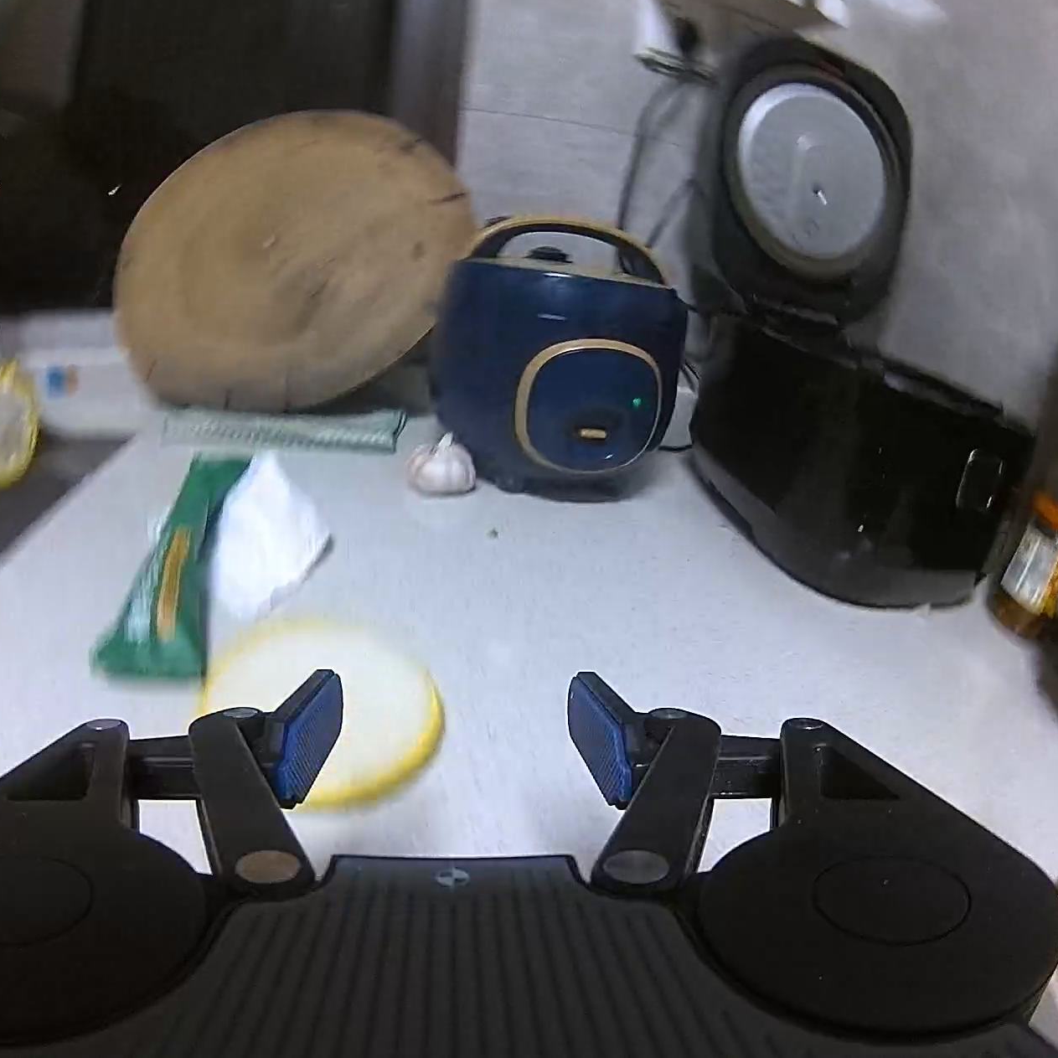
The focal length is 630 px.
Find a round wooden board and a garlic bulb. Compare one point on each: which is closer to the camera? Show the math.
Round wooden board: pixel (287, 261), depth ≈ 57.3 cm
Garlic bulb: pixel (436, 470), depth ≈ 49.2 cm
Comparison: 49.2 < 57.3
Closer: garlic bulb
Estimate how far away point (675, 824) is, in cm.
6.2
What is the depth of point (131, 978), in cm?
3.7
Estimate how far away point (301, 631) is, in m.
0.333
